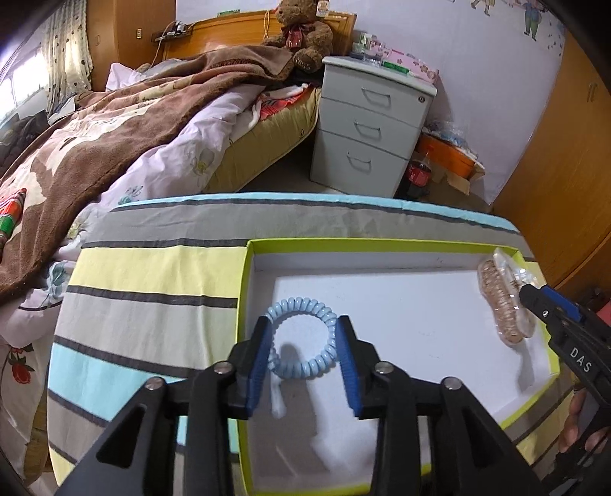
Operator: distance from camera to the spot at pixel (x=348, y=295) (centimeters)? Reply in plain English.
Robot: Measured from the camera, the spot at pixel (x=348, y=295) is 16.5 cm away.
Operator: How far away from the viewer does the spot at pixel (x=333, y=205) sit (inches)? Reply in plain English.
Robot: The camera is separated from the spot at pixel (x=333, y=205) by 8.6 in.
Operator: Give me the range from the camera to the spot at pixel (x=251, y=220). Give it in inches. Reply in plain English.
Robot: Measured from the camera, the spot at pixel (x=251, y=220) is 7.8 in away.
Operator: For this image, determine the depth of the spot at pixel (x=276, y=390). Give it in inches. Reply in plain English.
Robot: Relative to the camera, the spot at pixel (x=276, y=390) sits at a depth of 4.9 in.
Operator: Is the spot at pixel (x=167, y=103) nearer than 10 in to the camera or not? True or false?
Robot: False
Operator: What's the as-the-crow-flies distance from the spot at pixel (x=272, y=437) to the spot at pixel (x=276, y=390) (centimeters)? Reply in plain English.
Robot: A straight line from the spot at pixel (x=272, y=437) to the spot at pixel (x=276, y=390) would be 3.0 cm long.
